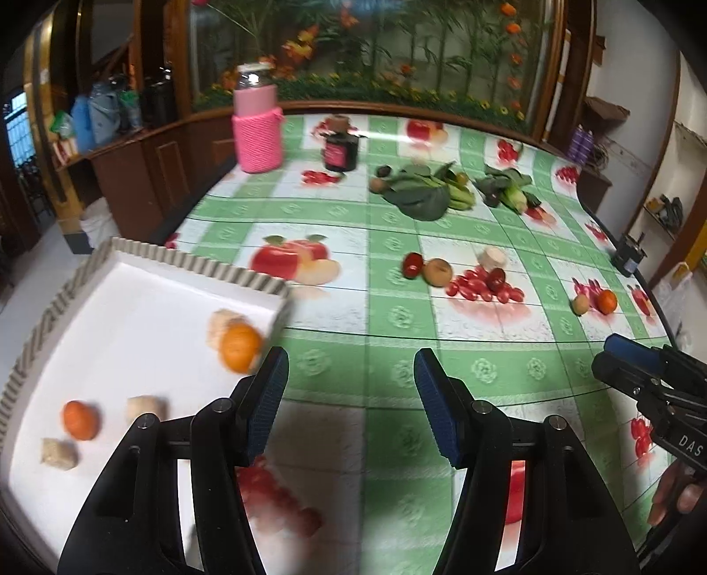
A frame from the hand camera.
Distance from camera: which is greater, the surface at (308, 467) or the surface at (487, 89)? The surface at (487, 89)
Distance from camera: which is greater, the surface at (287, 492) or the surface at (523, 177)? The surface at (523, 177)
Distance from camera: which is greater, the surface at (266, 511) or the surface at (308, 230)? The surface at (308, 230)
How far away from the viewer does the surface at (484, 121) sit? 41.2in
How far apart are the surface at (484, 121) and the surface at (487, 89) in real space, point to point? 7.8in
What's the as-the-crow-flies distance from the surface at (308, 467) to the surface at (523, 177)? 21.0in
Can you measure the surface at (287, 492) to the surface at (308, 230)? 10.1in
